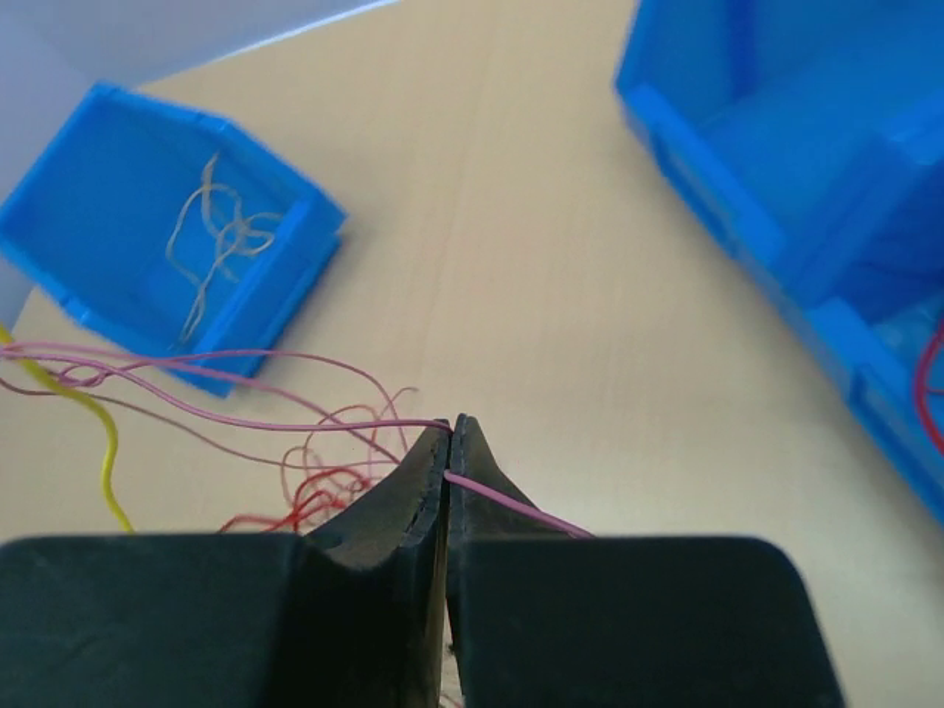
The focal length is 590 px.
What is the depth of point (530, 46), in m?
0.43
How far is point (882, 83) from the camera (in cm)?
30.0
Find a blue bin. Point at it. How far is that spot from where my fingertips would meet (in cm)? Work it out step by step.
Where the fingertips would meet: pixel (454, 433), depth ~ 14.9 cm
Blue bin: pixel (90, 217), depth ~ 47.6 cm
Forward = object depth - fingertip depth = 47.6 - 14.9 = 32.7 cm
Right of the fingertips ~ -31.2 cm
Down from the fingertips ~ -13.5 cm
Distance = sqrt(forward**2 + right**2 + down**2) = sqrt(32.7**2 + (-31.2)**2 + (-13.5)**2) = 47.2 cm
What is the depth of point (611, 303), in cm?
32.0
